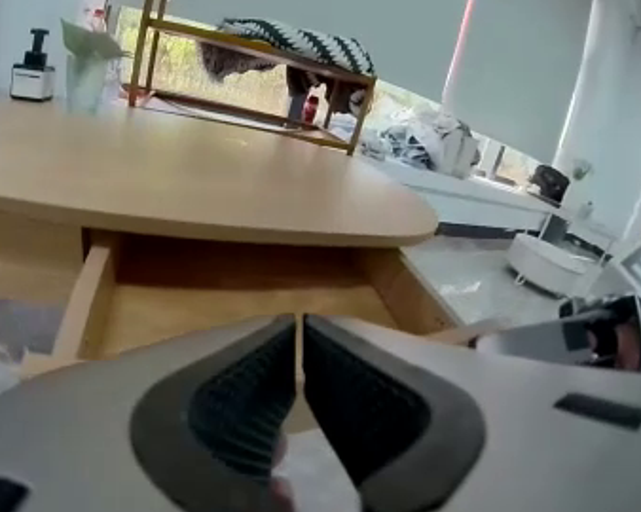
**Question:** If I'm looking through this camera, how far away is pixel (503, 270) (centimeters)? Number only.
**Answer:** 151.8

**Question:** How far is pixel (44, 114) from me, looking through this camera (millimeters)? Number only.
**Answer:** 294

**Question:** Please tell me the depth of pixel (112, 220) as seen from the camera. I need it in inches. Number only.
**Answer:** 7.2

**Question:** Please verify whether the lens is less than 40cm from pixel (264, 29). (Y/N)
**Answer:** N

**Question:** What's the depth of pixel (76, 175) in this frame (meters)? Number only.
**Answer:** 0.204

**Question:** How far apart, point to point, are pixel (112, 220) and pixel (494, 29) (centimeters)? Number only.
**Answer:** 204.9

